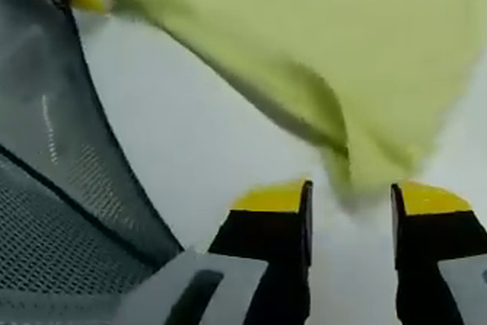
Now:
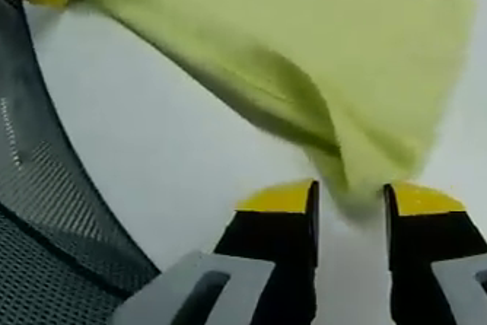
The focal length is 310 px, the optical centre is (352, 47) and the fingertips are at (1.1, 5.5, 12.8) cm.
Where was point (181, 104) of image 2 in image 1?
[216, 105]
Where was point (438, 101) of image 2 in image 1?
[441, 112]
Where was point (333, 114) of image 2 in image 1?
[346, 120]
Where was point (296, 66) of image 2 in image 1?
[319, 76]
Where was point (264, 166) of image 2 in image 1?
[283, 165]
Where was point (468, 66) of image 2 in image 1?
[477, 80]
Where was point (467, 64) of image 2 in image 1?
[475, 78]
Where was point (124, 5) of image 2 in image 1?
[168, 15]
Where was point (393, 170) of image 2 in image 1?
[394, 173]
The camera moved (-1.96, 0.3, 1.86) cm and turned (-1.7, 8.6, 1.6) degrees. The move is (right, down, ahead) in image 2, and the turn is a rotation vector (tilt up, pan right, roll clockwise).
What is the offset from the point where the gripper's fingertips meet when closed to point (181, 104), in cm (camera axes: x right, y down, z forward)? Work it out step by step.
Same point in image 1: (216, 105)
Lens distortion: too large to triangulate
Depth: about 15.6 cm
Right of the camera: about -9.8 cm
Down from the camera: about 3.2 cm
From the fingertips = (right, down, depth) - fingertips = (-9.8, 3.2, 15.6) - (1.1, 5.5, 12.8) = (-10.9, -2.3, 2.8) cm
Between the fingers? no
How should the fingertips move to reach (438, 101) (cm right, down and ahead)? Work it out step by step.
Same point in image 1: (441, 112)
Lens distortion: small
Corrected for the turn = (441, 112) rotated by (1.7, -8.6, -1.6) degrees = (394, 99)
Parallax in x = 394 - 438 = -44 px
Pixels from centre = 394 - 352 = 42 px
Depth = (focal length * move right - pixels from centre * move ahead) / parallax = (310 * (-1.96) - 42 * 1.86) / (-44) = (-607.6 - 78.12) / (-44) = -685.72 / (-44) = 15.6 cm
Right of the camera: about 4.5 cm
Down from the camera: about 2.8 cm
From the fingertips = (right, down, depth) - fingertips = (4.5, 2.8, 15.6) - (1.1, 5.5, 12.8) = (3.4, -2.7, 2.8) cm
Between the fingers? no
